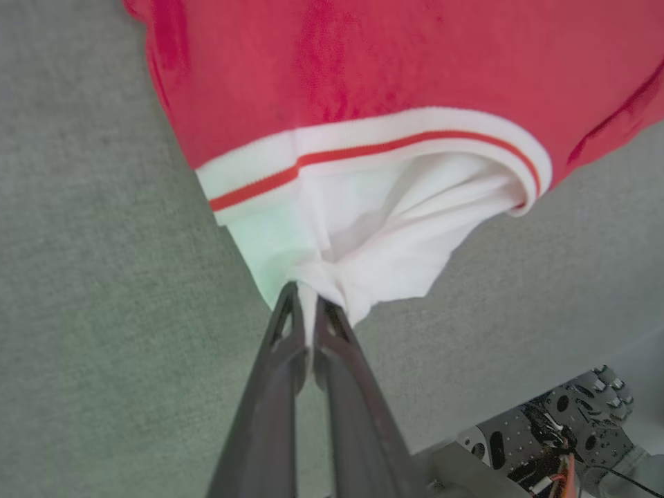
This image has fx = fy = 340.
Point (403, 397) is at a depth of 156mm.
Point (460, 332) is at a depth of 157mm.
Point (168, 254) is at a depth of 114mm.
Point (15, 472) is at a depth of 115mm.
